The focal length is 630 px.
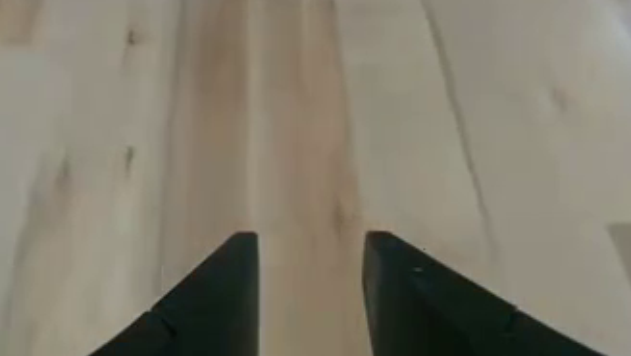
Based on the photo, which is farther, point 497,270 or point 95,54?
point 95,54

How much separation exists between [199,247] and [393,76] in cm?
11.9

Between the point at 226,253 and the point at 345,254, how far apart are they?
0.450 ft

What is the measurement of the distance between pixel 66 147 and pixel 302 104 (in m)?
0.104

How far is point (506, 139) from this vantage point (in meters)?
0.264

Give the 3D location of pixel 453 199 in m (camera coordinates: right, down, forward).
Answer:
(0.052, 0.008, 0.245)

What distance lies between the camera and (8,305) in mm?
215

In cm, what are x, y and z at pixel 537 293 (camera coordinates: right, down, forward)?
(7.5, 3.9, 22.2)

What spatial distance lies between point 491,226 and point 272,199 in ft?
0.271

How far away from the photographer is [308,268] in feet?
0.741

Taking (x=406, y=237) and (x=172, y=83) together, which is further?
(x=172, y=83)

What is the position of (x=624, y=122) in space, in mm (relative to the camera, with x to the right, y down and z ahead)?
(127, -23, 270)

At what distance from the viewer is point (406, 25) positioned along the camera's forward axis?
0.307m

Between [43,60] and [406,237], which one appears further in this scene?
[43,60]

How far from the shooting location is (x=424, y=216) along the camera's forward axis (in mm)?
240

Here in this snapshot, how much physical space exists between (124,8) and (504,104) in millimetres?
193

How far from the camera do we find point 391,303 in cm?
9.2

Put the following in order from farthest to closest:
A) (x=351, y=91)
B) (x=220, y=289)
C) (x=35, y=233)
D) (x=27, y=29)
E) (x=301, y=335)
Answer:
1. (x=27, y=29)
2. (x=351, y=91)
3. (x=35, y=233)
4. (x=301, y=335)
5. (x=220, y=289)

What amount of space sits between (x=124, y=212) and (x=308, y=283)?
78mm

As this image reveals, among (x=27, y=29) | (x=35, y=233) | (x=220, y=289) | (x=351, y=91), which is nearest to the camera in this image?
(x=220, y=289)

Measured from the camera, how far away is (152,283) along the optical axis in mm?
221

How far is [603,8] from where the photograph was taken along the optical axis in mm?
315

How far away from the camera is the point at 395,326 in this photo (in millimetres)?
91
